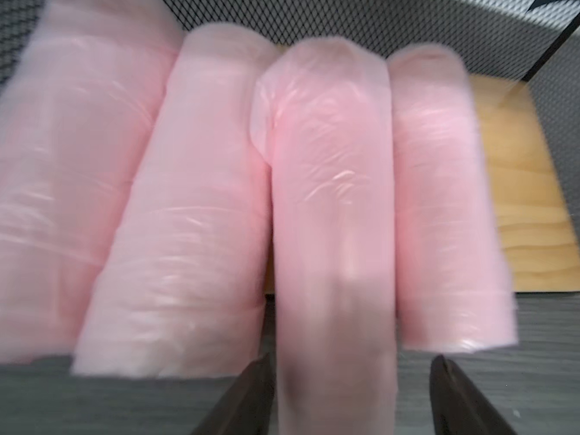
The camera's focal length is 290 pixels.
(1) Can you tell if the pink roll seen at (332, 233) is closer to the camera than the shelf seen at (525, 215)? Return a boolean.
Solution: true
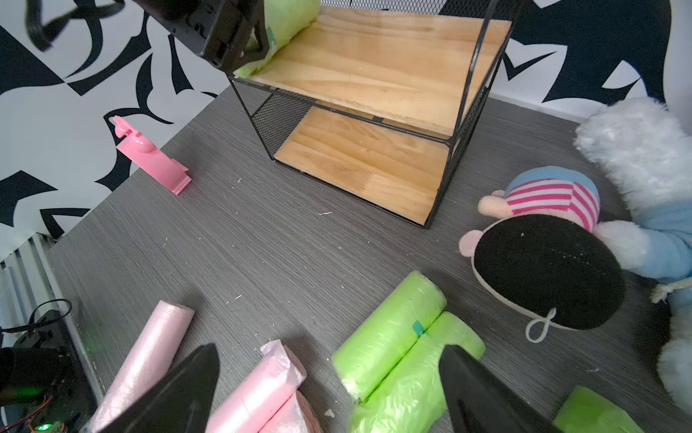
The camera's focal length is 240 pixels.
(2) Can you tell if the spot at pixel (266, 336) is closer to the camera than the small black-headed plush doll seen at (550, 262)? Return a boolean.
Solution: false
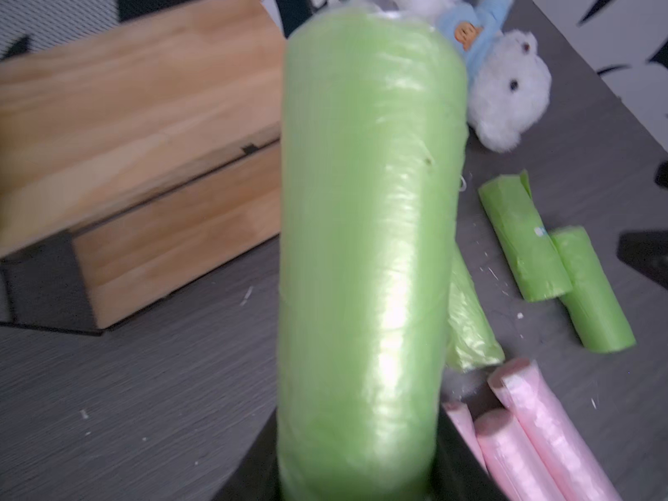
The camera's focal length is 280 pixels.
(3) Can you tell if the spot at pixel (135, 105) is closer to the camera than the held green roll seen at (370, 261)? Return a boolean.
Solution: false
